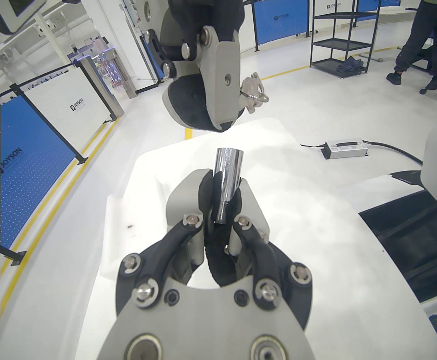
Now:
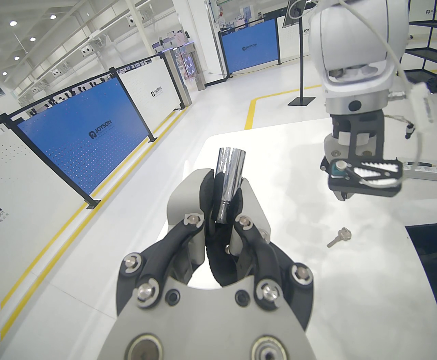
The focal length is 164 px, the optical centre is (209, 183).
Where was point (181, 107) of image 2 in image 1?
[113, 119]
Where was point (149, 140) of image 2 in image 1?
[78, 162]
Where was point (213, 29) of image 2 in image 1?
[134, 33]
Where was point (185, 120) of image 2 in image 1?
[119, 132]
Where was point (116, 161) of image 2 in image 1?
[37, 196]
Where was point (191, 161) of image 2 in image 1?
[132, 179]
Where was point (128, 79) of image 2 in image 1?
[39, 94]
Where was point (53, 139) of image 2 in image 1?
out of view
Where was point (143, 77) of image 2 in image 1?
[58, 90]
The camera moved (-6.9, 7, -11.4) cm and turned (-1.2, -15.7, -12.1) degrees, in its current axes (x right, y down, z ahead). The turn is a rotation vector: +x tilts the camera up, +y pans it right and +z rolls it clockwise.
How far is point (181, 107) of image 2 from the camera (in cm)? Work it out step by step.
In image 1: (113, 119)
Lens distortion: small
With the camera's turn undone = (113, 119) rotated by (1.2, 15.7, 12.1) degrees = (179, 109)
Disparity in x = 179 - 181 = -2 px, too small to triangulate
Depth by eye ≈ 397.9 cm
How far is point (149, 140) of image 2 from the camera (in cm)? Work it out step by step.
In image 1: (78, 162)
Lens distortion: too large to triangulate
Depth by eye ≈ 299.3 cm
